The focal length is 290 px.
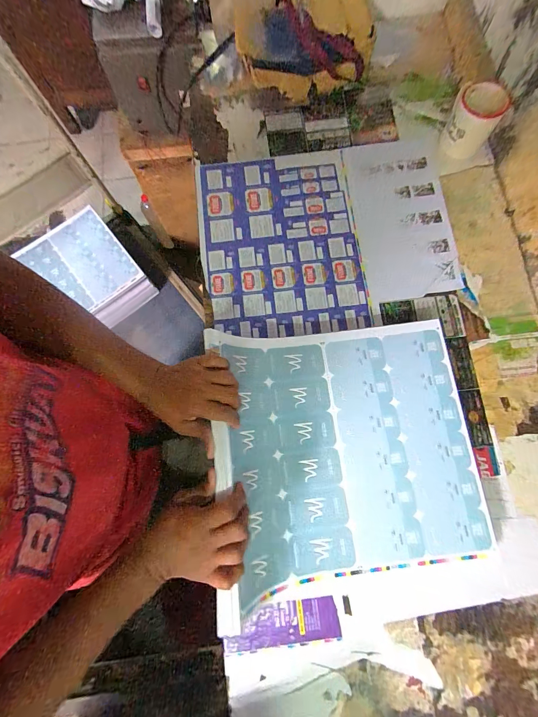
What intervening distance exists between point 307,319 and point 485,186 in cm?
45.1

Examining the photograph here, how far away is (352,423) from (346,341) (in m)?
0.133

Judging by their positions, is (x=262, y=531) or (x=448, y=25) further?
(x=448, y=25)

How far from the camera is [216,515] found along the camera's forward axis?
0.338 metres

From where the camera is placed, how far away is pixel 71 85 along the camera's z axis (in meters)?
1.580

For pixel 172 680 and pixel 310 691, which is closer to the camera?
pixel 310 691

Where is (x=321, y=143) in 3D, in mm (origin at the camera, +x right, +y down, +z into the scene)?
(112, -463, 629)

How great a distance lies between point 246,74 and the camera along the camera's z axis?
62.4 centimetres

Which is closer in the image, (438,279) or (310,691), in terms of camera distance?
(310,691)

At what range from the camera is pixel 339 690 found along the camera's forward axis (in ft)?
1.386

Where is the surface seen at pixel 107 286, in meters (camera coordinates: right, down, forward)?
(-0.596, -0.265, 1.078)

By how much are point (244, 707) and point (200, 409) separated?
44.0cm

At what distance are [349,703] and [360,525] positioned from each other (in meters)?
0.255

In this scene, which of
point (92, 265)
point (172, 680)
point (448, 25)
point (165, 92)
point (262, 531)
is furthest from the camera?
point (92, 265)

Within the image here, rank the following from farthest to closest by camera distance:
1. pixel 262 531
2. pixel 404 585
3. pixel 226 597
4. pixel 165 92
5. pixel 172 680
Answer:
pixel 165 92 → pixel 172 680 → pixel 404 585 → pixel 262 531 → pixel 226 597

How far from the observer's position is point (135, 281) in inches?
42.99

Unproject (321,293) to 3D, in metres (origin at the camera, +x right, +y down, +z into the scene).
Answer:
(0.098, -0.122, 0.553)

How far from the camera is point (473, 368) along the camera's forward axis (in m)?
0.523

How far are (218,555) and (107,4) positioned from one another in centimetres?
116.5

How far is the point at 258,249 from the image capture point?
578mm

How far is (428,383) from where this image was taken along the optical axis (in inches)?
18.52

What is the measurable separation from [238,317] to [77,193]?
108.8 cm

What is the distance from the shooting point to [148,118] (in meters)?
0.872
